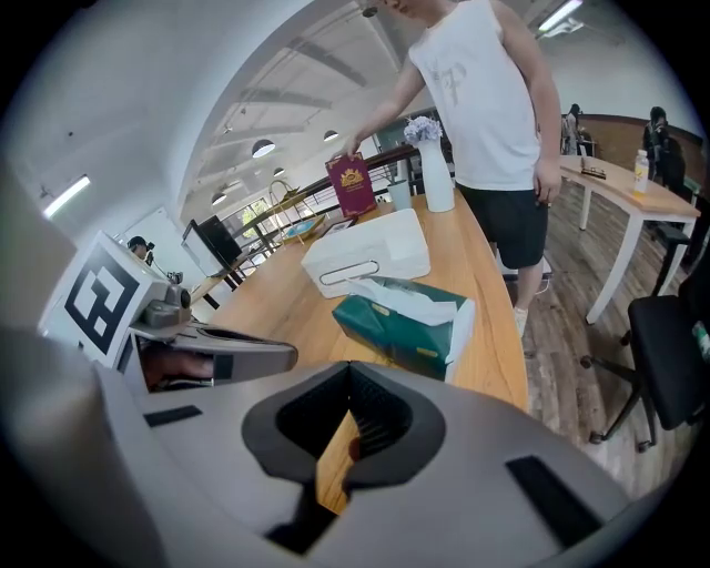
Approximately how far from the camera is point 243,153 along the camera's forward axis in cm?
356.3

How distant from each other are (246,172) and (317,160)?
2413 mm

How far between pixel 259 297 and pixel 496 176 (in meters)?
0.905

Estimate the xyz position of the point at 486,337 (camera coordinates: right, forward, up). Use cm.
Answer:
(17.4, 18.1, -7.6)

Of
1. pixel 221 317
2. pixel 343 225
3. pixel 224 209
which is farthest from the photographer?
pixel 224 209

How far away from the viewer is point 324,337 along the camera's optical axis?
297 mm

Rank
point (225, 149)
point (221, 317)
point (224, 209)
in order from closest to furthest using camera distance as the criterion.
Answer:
point (221, 317) → point (225, 149) → point (224, 209)

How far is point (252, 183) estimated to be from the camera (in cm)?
454.6

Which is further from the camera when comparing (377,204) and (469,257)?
(377,204)

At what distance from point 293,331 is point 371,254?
23.0 cm

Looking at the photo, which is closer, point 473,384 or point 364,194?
point 473,384

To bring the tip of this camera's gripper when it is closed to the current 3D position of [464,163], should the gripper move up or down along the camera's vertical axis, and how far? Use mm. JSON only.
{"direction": "up", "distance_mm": 480}

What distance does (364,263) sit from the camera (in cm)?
31.1

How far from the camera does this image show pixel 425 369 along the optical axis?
0.149m

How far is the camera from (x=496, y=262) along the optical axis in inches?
10.30

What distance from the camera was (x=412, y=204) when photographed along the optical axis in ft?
2.129

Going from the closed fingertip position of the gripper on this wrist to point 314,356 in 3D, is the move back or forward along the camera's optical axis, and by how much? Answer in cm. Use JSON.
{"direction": "forward", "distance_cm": 16.5}

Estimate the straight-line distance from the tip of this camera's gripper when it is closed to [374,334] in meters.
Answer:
0.078

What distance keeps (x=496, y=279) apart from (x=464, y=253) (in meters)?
0.097

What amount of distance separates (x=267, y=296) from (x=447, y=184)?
0.686m

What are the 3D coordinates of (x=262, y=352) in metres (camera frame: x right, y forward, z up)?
(-0.073, 0.117, -0.057)

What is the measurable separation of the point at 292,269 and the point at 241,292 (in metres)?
0.290

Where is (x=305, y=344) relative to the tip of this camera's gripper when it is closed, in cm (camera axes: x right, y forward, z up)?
(-8.7, 19.4, -6.9)

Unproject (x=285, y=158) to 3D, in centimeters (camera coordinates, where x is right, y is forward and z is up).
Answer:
(-236.4, 473.6, 419.7)

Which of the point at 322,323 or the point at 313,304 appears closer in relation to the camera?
the point at 322,323

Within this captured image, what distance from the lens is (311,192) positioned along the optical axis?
1149mm

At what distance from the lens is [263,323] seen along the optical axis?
0.412 metres
